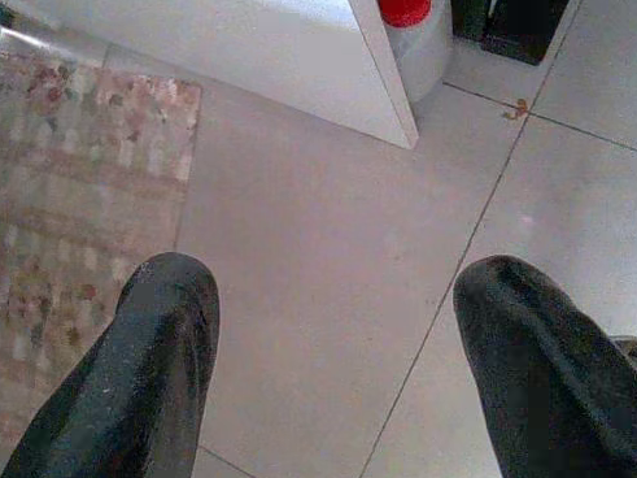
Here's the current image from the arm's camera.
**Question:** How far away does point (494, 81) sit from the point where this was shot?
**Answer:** ~61.2 cm.

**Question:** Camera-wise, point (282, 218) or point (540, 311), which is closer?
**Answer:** Point (540, 311).

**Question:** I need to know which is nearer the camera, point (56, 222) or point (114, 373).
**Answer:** Point (114, 373).

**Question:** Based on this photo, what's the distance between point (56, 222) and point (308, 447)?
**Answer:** ~50.6 cm.

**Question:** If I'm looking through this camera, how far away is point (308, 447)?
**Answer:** ~67.9 cm.

